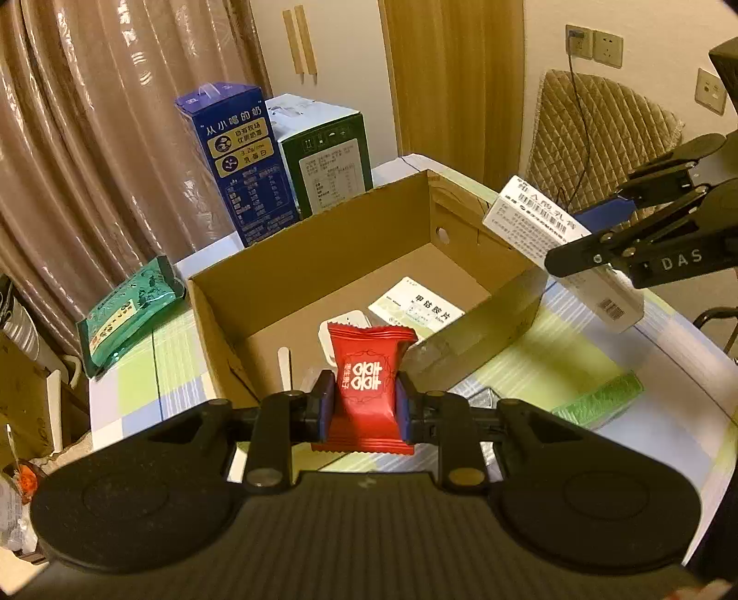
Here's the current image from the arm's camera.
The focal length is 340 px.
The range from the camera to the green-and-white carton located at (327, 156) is 440 millimeters.
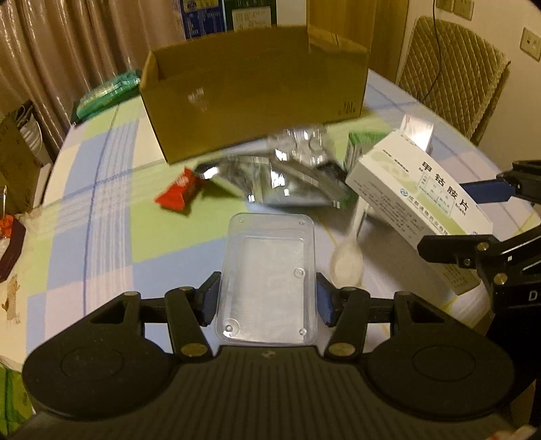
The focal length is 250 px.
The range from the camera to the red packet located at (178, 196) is 282 millimeters.
